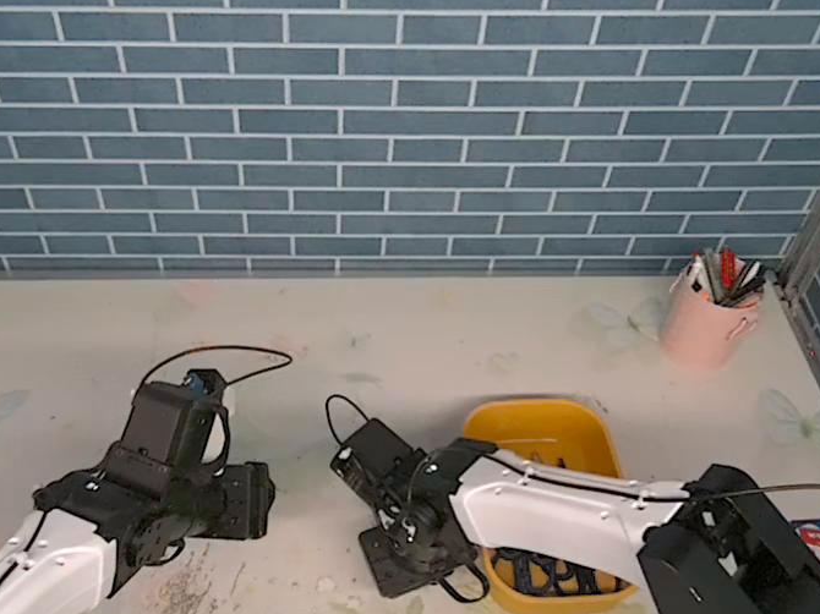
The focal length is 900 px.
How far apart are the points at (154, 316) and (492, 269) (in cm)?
47.5
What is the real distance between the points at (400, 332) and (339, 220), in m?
0.172
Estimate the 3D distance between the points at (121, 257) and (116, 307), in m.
0.089
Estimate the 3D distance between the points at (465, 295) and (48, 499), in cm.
74.0
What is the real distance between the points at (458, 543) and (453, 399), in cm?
42.5
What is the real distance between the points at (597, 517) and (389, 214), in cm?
68.1
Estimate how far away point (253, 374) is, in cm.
78.0
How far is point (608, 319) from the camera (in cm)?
120.1
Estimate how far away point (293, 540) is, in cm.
98.4
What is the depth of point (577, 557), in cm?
61.2
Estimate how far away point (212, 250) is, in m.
1.243
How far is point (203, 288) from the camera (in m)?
1.230
